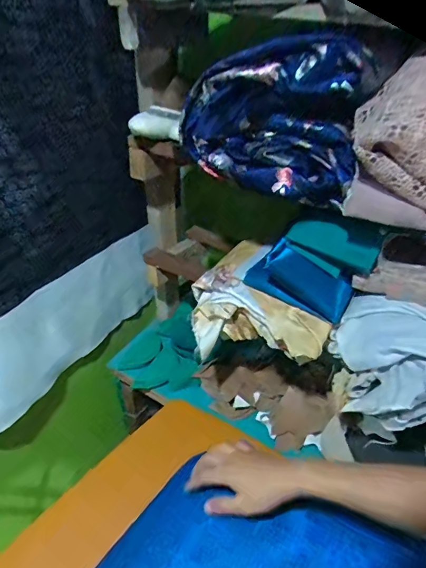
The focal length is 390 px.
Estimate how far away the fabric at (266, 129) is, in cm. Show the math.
Edges: (192, 86), (376, 86)
Real span: about 25.0 cm
Apparent span = 376 - 192 = 184 px
Depth = focal length * real span / apparent span = 390 * 25.0 / 184 = 53.0 cm
